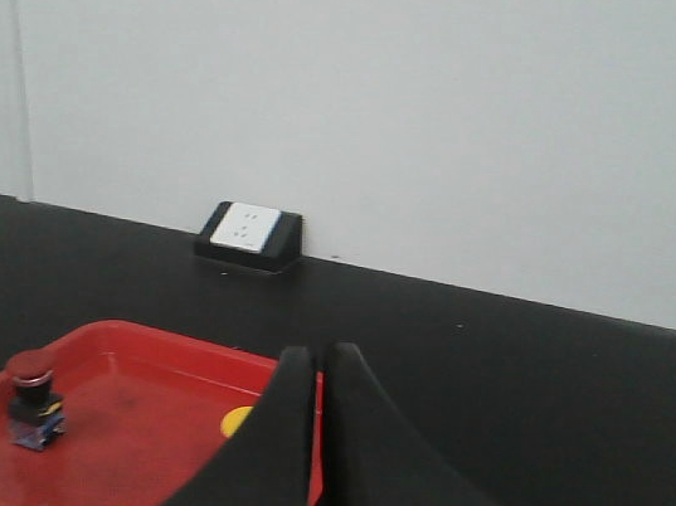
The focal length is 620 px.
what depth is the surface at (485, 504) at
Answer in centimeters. 7 cm
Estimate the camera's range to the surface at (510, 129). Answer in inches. 33 in
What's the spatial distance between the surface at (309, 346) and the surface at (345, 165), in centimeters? 32 cm
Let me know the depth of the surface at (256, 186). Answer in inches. 39 in
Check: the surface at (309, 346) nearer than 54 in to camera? Yes
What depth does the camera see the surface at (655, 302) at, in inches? 33 in
